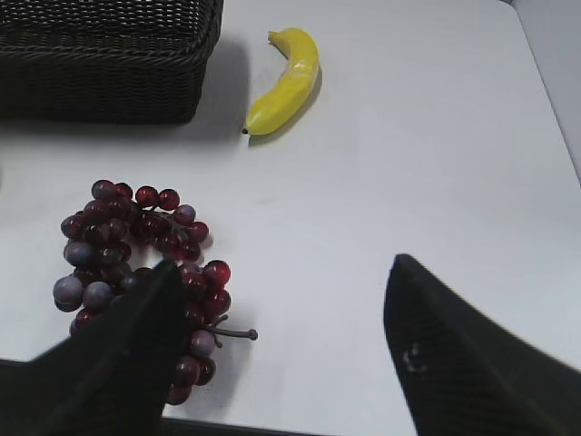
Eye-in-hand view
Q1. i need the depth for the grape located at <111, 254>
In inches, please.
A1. 12.5 inches.

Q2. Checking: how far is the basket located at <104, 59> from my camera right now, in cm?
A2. 36.0 centimeters.

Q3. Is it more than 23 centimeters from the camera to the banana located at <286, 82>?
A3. Yep.

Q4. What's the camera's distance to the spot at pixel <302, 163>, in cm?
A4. 44.4 centimeters.

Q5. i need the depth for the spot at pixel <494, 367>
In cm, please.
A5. 7.1 centimeters.

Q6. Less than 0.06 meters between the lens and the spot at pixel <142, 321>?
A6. Nope.

